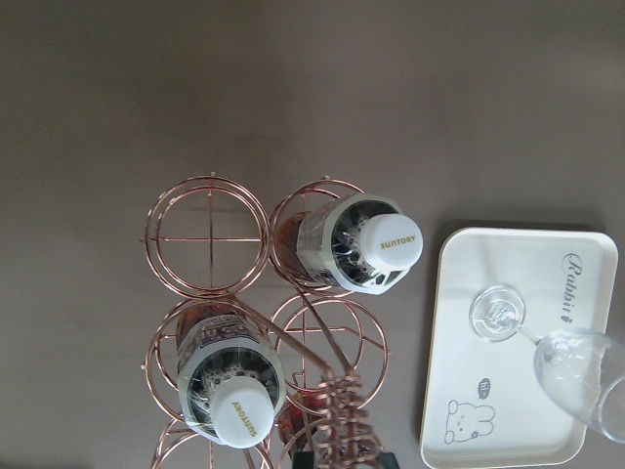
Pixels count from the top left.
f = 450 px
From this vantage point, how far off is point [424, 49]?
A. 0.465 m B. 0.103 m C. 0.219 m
A

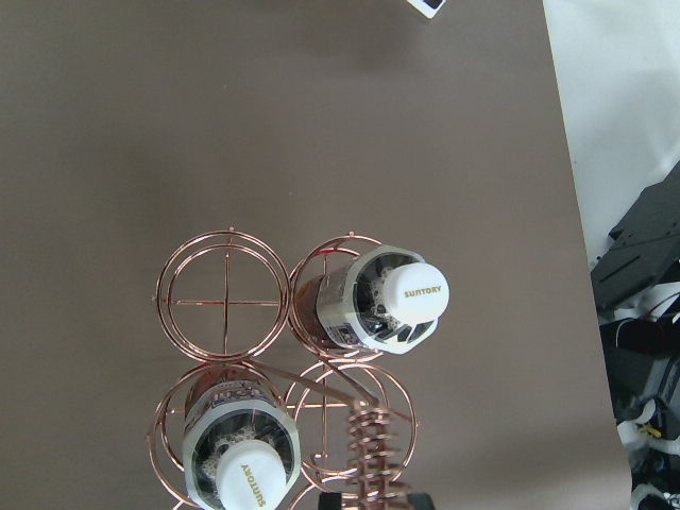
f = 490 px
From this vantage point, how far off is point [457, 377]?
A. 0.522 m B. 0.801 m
A

